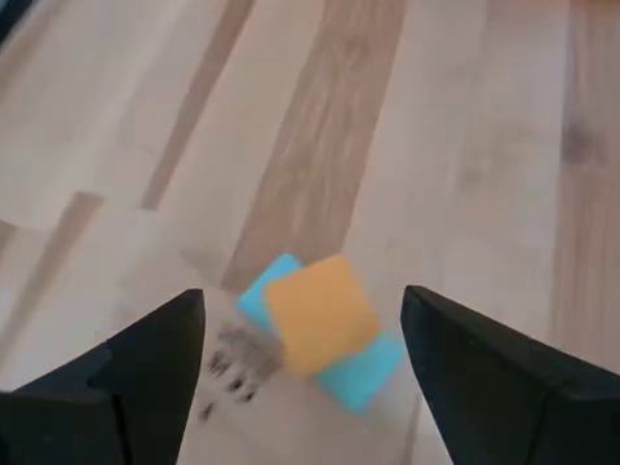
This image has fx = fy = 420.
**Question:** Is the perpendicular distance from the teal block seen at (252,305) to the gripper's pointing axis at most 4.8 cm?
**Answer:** Yes.

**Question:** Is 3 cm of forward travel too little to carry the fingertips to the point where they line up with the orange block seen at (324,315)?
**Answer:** No.

